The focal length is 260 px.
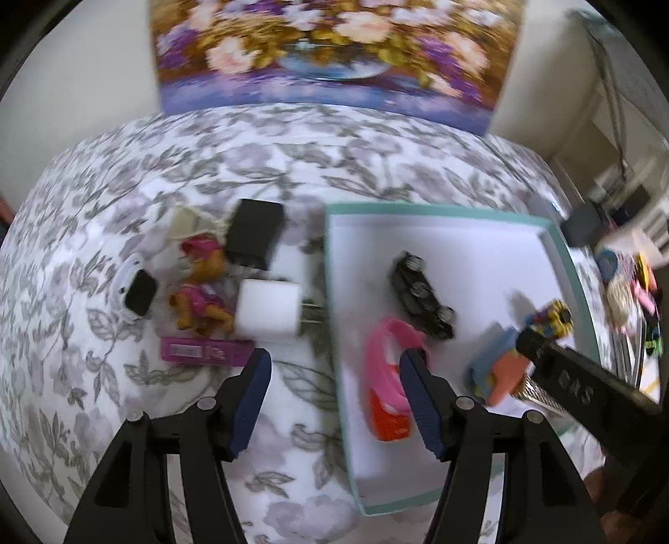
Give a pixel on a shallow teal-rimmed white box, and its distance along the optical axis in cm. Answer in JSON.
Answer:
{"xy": [418, 207], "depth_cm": 21.2}

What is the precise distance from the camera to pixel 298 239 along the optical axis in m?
0.221

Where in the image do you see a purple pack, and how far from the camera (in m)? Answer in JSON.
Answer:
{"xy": [205, 350], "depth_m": 0.165}

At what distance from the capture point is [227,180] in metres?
0.244

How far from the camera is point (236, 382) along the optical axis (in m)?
0.087

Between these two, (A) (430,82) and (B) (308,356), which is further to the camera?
(A) (430,82)

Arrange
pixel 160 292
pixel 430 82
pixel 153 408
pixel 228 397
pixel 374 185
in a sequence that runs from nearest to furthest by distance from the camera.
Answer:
pixel 228 397, pixel 153 408, pixel 160 292, pixel 374 185, pixel 430 82

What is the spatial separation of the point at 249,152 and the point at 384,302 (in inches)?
8.61

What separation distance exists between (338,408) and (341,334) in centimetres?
5.5

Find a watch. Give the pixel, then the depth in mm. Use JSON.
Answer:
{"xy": [140, 291], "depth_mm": 170}

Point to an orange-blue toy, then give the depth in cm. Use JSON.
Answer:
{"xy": [502, 373], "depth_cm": 15.9}

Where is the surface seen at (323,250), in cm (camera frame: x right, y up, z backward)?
(-0.9, 3.1, -21.8)

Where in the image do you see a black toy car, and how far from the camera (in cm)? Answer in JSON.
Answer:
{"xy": [422, 291], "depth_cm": 17.2}

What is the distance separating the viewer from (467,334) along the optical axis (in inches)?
7.58

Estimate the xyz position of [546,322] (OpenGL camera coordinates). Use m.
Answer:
(0.193, -0.031, -0.172)

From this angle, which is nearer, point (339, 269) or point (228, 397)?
point (228, 397)

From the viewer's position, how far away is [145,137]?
0.960 ft

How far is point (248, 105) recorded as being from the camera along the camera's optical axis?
0.324m

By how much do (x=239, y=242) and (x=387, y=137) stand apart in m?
0.239

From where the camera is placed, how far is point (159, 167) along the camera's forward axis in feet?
0.845

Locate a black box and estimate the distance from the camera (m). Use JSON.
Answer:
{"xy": [255, 239], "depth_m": 0.189}

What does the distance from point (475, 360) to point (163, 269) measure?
0.278m

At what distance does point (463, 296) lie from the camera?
207 mm
